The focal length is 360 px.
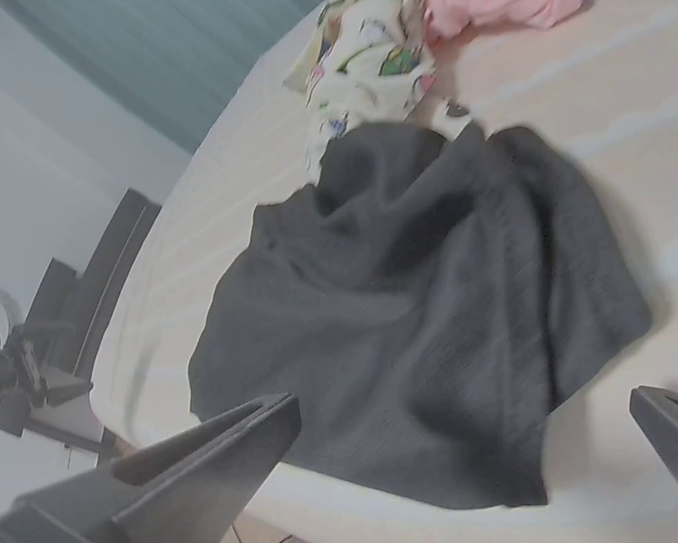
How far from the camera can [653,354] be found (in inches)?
3.50

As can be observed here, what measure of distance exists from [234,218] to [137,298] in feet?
1.54

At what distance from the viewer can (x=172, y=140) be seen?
259.7 centimetres

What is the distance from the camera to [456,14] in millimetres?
233

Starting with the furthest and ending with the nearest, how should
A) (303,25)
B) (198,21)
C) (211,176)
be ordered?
(198,21) > (303,25) > (211,176)

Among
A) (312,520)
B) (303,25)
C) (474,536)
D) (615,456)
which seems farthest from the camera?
(303,25)

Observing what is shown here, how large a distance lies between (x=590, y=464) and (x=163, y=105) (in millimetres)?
2819

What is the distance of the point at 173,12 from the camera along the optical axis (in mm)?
1669

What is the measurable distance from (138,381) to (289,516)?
43.8cm

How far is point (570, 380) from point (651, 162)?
0.327 feet

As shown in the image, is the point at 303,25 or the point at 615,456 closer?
the point at 615,456

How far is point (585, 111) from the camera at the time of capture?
0.479 feet

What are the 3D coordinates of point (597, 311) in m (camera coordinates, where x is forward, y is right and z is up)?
(0.100, 0.084, -0.016)

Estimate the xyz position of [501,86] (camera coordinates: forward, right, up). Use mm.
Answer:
(207, 105, 125)

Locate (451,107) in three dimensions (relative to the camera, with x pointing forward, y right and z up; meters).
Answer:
(0.227, 0.074, 0.114)

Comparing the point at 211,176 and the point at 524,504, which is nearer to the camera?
the point at 524,504

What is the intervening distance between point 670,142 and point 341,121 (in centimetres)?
20.0

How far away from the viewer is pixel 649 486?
77 millimetres

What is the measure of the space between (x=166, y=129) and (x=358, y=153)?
9.330 ft

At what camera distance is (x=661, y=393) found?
0.07 m

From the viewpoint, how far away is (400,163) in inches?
5.89

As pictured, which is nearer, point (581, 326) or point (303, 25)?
point (581, 326)

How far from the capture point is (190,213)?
2.513 feet
